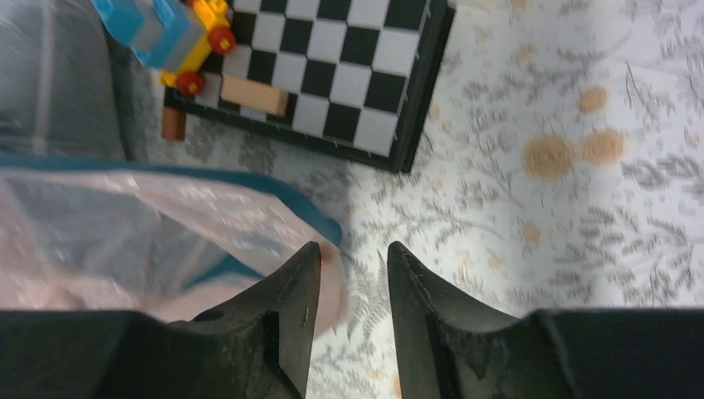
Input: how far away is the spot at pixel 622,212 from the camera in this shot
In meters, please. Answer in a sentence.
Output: The spot at pixel 622,212 appears at a camera distance of 0.285m.
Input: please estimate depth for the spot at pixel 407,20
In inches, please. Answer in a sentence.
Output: From the lens, the spot at pixel 407,20 is about 12.1in away.
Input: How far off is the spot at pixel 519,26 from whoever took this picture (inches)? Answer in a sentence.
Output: Measured from the camera, the spot at pixel 519,26 is 12.0in away.
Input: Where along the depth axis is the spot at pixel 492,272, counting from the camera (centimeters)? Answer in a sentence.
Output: Along the camera's viewing axis, the spot at pixel 492,272 is 33.1cm out.
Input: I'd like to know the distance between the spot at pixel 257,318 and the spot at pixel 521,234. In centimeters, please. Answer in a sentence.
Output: A straight line from the spot at pixel 257,318 to the spot at pixel 521,234 would be 29.9cm long.
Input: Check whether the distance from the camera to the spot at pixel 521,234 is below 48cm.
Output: yes
